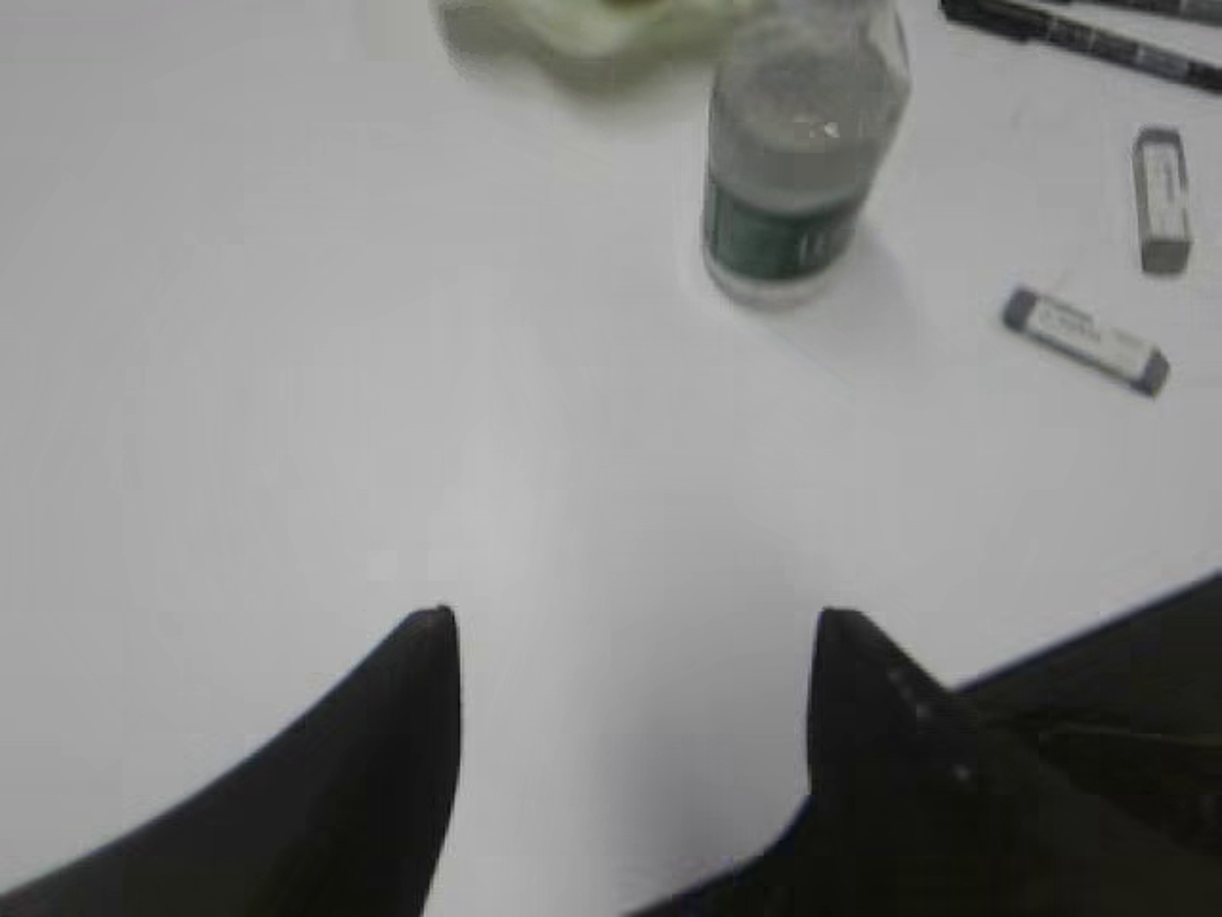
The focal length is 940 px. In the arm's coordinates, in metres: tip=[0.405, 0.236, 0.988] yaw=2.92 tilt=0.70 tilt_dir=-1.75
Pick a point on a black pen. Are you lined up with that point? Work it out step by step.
Black pen: at (1148, 56)
Where the gripper would land if lowered straight down: (637, 720)
Gap right in the picture ≈ 0.213 m
Gap up in the picture ≈ 0.268 m
Picture right, in the arm's axes = (cos(yaw), sin(yaw)) = (cos(2.92), sin(2.92)) = (-0.976, 0.220)
Picture up, in the arm's axes = (-sin(yaw), cos(yaw)) = (-0.220, -0.976)
Move = gap right × picture right + gap up × picture up = 0.213 × (-0.976, 0.220) + 0.268 × (-0.220, -0.976) = (-0.267, -0.215) m
Target = tip + move = (0.405, 0.236) + (-0.267, -0.215) = (0.138, 0.021) m
Length of the move = √((-0.267)² + (-0.215)²) = 0.343 m
Lined up (within 0.02 m)? 0.343 ≥ 0.02, so no
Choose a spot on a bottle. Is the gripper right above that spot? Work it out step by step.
Bottle: at (812, 86)
Where the gripper would land if lowered straight down: (637, 720)
Gap right in the picture ≈ 0.048 m
Gap up in the picture ≈ 0.164 m
Picture right, in the arm's axes = (cos(yaw), sin(yaw)) = (cos(2.92), sin(2.92)) = (-0.976, 0.220)
Picture up, in the arm's axes = (-sin(yaw), cos(yaw)) = (-0.220, -0.976)
Move = gap right × picture right + gap up × picture up = 0.048 × (-0.976, 0.220) + 0.164 × (-0.220, -0.976) = (-0.083, -0.150) m
Target = tip + move = (0.405, 0.236) + (-0.083, -0.150) = (0.322, 0.086) m
Length of the move = √((-0.083)² + (-0.150)²) = 0.171 m
Lined up (within 0.02 m)? 0.171 ≥ 0.02, so no
